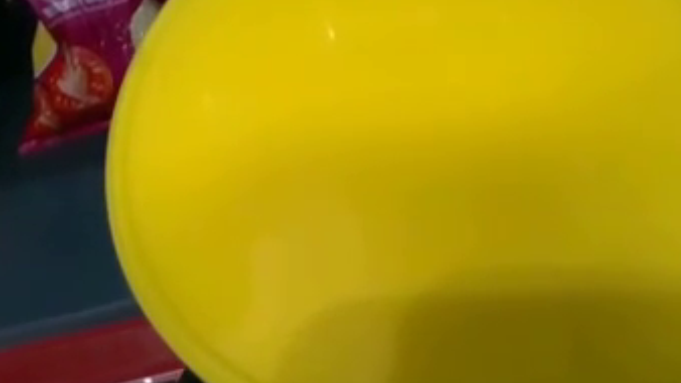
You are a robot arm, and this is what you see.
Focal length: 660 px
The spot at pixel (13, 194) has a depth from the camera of 0.45m.
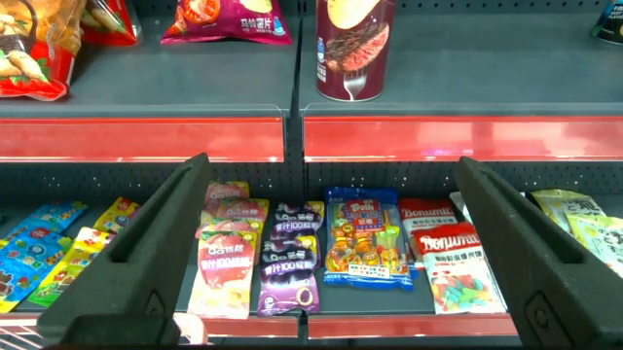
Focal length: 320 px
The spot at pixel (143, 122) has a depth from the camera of 0.27m.
